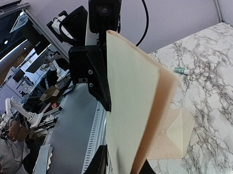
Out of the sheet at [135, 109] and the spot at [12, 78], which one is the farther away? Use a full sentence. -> Measured from the camera, the farther of the sheet at [135, 109] and the spot at [12, 78] is the spot at [12, 78].
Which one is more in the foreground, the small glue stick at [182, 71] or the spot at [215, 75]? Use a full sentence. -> Of the small glue stick at [182, 71] and the spot at [215, 75], the lower depth value goes to the spot at [215, 75].
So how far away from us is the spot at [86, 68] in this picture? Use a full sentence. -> The distance between the lens and the spot at [86, 68] is 17.8 centimeters.
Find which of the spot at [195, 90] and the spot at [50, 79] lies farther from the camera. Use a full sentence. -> As for the spot at [195, 90] and the spot at [50, 79], the farther away is the spot at [50, 79].
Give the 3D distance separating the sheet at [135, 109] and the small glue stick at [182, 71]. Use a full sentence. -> The real-world distance between the sheet at [135, 109] and the small glue stick at [182, 71] is approximately 46.7 centimeters.
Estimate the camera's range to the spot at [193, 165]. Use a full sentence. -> The range from the camera to the spot at [193, 165] is 23.1 centimeters.
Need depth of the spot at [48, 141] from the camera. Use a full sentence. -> The camera's distance to the spot at [48, 141] comes out to 67.2 centimeters.
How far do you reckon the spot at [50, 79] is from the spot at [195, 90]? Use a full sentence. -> Going straight from the spot at [50, 79] to the spot at [195, 90] covers 375.9 centimeters.
